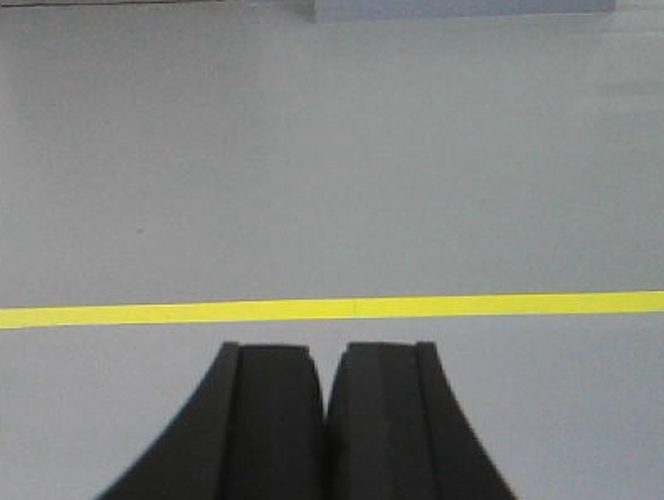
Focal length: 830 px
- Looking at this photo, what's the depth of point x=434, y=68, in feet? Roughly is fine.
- 8 feet.
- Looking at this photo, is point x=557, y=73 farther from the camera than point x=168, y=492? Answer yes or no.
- Yes.
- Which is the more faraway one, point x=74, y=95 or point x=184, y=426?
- Point x=74, y=95.
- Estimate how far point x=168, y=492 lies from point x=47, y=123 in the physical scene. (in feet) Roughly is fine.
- 7 feet.
